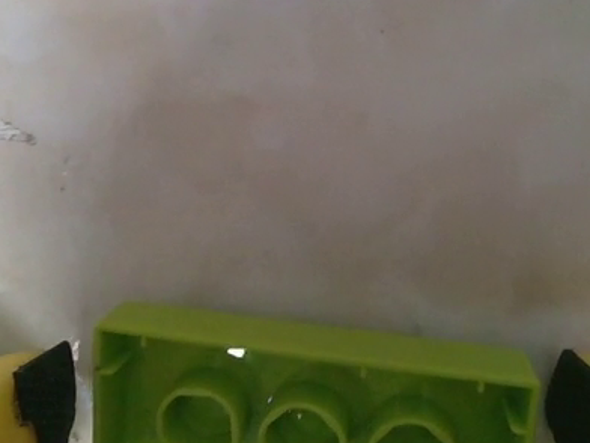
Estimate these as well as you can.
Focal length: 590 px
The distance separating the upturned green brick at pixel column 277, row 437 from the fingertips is 10 mm.
